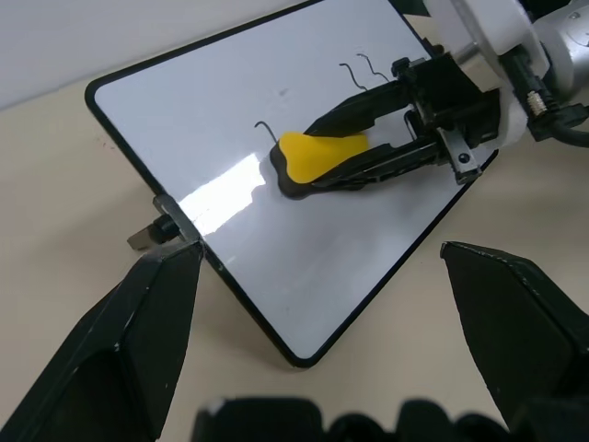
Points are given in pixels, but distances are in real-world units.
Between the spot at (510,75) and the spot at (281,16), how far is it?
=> 16.7cm
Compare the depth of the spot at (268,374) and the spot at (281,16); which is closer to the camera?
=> the spot at (268,374)
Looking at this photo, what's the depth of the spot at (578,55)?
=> 17.1cm
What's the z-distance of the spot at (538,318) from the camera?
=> 6.6cm
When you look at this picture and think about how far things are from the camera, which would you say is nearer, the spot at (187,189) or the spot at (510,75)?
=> the spot at (510,75)
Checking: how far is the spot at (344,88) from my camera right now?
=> 26.1cm
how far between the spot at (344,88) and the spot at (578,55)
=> 13.6cm
